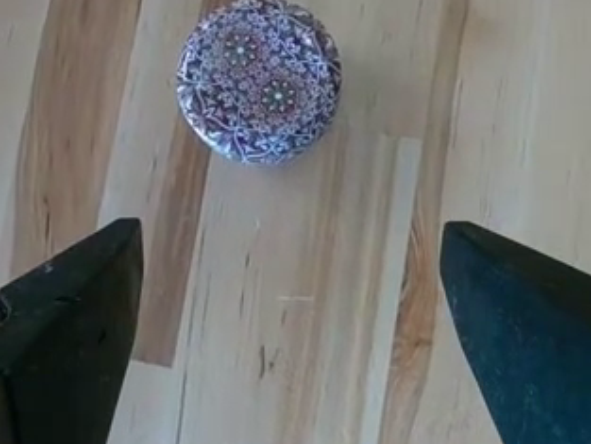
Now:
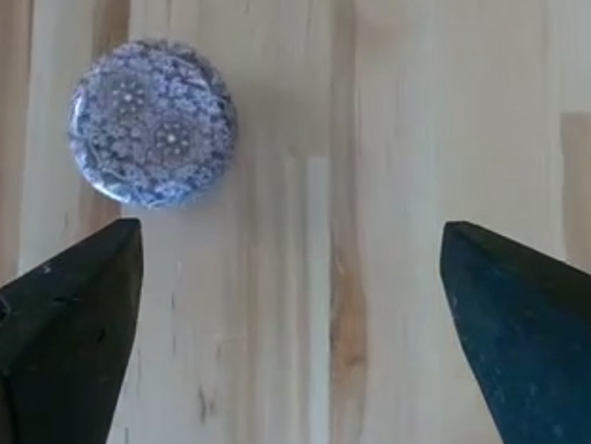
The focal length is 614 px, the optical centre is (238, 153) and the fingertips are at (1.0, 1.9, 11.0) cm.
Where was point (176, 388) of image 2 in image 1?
[239, 344]
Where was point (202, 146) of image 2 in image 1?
[306, 107]
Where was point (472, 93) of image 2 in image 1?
[577, 99]
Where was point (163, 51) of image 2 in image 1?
[281, 10]
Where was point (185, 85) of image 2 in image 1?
[298, 46]
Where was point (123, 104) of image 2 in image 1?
[235, 56]
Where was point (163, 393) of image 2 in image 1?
[225, 348]
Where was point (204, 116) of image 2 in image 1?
[313, 78]
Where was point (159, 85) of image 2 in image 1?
[273, 43]
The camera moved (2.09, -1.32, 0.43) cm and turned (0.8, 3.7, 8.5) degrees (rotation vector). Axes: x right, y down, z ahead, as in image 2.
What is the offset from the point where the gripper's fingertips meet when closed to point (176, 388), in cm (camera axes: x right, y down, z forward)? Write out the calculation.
Same point in image 1: (239, 344)
Lens distortion: small
Corrected for the turn = (239, 344) rotated by (-0.8, -3.7, -8.5) degrees = (228, 354)
Shift in x = 228 - 176 = 52 px
Pixels from centre = 228 - 238 = -10 px
Depth = (focal length * move right - pixels from centre * move ahead) / shift = (614 * 2.09 - (-10) * 0.43) / 52 = (1283.26 - (-4.3)) / 52 = 1287.56 / 52 = 24.8 cm
Right of the camera = (x - centre x) * depth / focal length = (176 - 238) * 24.8 / 614 = -2.5 cm
Down from the camera = (y - centre y) * depth / focal length = (388 - 153) * 24.8 / 614 = 9.5 cm
From the fingertips = (right, down, depth) - fingertips = (-2.5, 9.5, 24.8) - (1.0, 1.9, 11.0) = (-3.5, 7.6, 13.8) cm
Between the fingers? no
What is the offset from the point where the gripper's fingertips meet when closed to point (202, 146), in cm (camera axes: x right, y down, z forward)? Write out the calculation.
Same point in image 1: (306, 107)
Lens distortion: small
Corrected for the turn = (306, 107) rotated by (-0.8, -3.7, -8.5) degrees = (259, 109)
Shift in x = 259 - 202 = 57 px
Pixels from centre = 259 - 238 = 21 px
Depth = (focal length * move right - pixels from centre * move ahead) / shift = (614 * 2.09 - 21 * 0.43) / 57 = (1283.26 - 9.03) / 57 = 1274.23 / 57 = 22.4 cm
Right of the camera = (x - centre x) * depth / focal length = (202 - 238) * 22.4 / 614 = -1.3 cm
Down from the camera = (y - centre y) * depth / focal length = (146 - 153) * 22.4 / 614 = -0.3 cm
From the fingertips = (right, down, depth) - fingertips = (-1.3, -0.3, 22.4) - (1.0, 1.9, 11.0) = (-2.3, -2.2, 11.4) cm
Between the fingers? no
